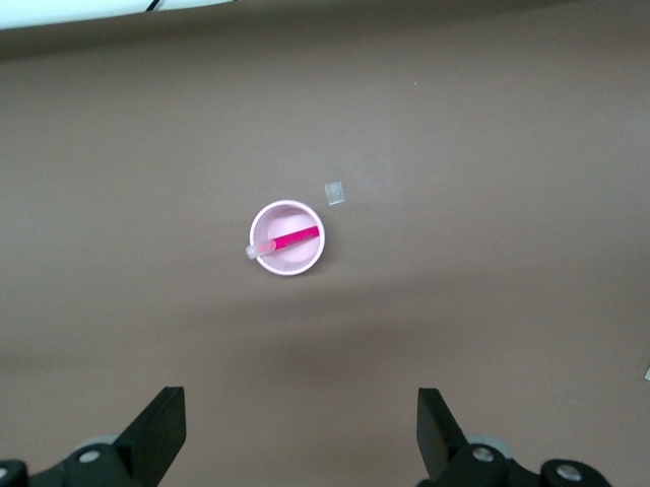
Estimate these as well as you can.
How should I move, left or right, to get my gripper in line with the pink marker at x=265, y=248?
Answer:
left
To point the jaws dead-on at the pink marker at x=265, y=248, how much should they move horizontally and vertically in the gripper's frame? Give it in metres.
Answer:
0.067 to the left, then 0.034 up
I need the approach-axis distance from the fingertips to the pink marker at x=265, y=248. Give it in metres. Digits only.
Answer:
0.322
